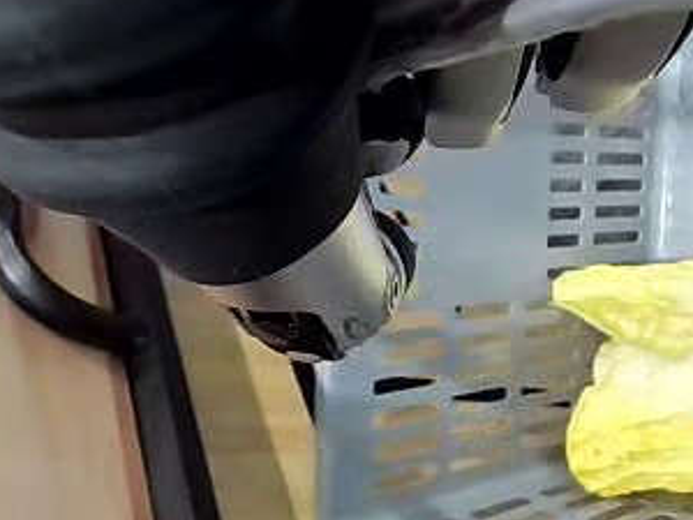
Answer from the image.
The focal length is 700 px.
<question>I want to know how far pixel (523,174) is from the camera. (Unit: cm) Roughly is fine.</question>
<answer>about 30 centimetres</answer>
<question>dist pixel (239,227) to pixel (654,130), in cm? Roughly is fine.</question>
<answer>about 30 centimetres</answer>
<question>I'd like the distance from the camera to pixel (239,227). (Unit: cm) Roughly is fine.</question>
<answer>about 8 centimetres</answer>
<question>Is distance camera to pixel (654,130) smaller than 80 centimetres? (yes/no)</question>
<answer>yes</answer>
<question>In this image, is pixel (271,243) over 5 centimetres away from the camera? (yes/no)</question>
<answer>yes</answer>
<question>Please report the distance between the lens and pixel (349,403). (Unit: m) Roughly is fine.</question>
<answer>about 0.27 metres</answer>
